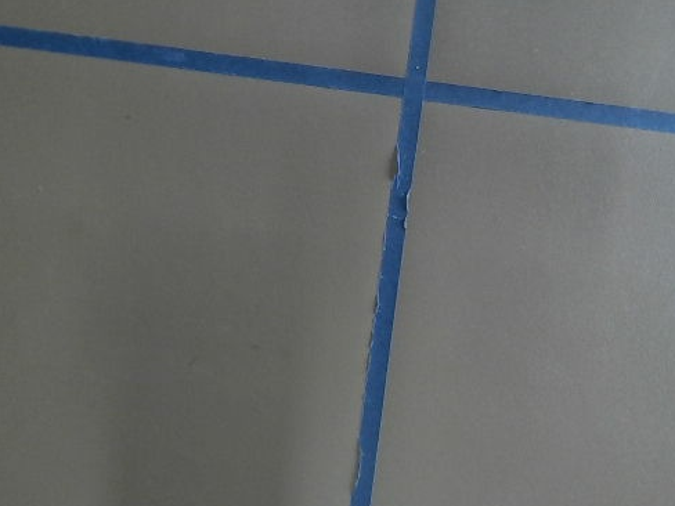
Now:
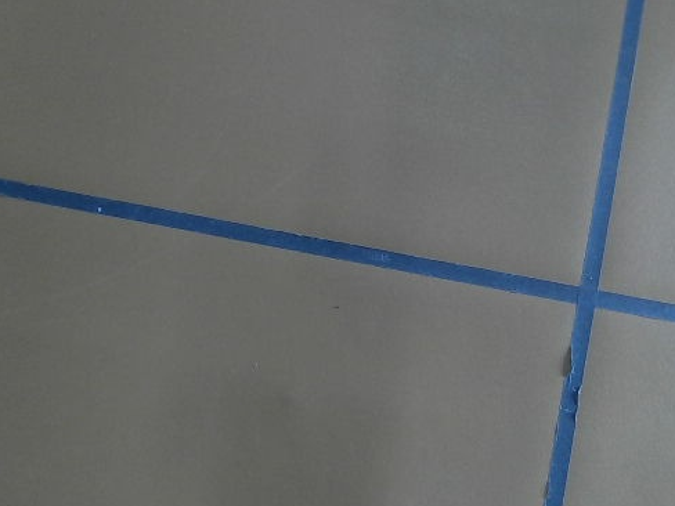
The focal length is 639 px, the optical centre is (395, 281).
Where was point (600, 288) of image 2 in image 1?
[428, 78]
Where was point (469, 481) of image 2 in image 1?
[291, 301]
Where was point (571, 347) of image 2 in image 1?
[398, 147]
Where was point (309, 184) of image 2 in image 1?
out of view
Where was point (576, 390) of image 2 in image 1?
[404, 195]
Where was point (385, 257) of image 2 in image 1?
[180, 56]
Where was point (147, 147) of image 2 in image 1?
out of view
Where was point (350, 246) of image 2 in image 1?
[139, 45]
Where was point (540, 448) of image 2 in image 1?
[367, 260]
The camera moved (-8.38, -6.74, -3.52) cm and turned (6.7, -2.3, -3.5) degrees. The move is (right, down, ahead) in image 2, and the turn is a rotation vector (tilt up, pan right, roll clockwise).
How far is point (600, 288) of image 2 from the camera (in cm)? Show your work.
Same point in image 1: (428, 78)
Lens distortion: small
With the camera's turn undone = (428, 78) rotated by (-6.7, 2.3, 3.5) degrees = (462, 160)
Parallax in x = 462 - 600 = -138 px
Pixels from centre = 462 - 395 = 67 px
Depth = (focal length × move right - pixels from centre × move ahead) / parallax = (639 × (-8.38) - 67 × (-3.52)) / (-138) = (-5354.82 - (-235.84)) / (-138) = -5118.98 / (-138) = 37.1 cm
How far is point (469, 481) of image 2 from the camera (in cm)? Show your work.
Same point in image 1: (291, 301)
Lens distortion: small
With the camera's turn undone = (291, 301) rotated by (-6.7, 2.3, 3.5) degrees = (313, 370)
Parallax in x = 313 - 469 = -156 px
Pixels from centre = 313 - 395 = -82 px
Depth = (focal length × move right - pixels from centre × move ahead) / parallax = (639 × (-8.38) - (-82) × (-3.52)) / (-156) = (-5354.82 - 288.64) / (-156) = -5643.46 / (-156) = 36.2 cm
